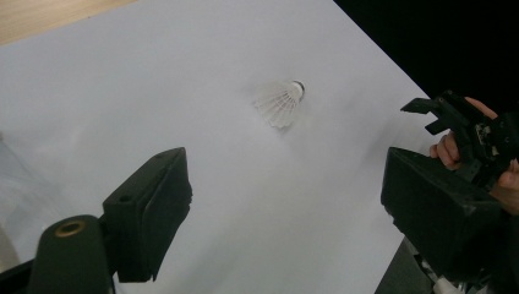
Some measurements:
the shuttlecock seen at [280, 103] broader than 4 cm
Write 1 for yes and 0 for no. 1
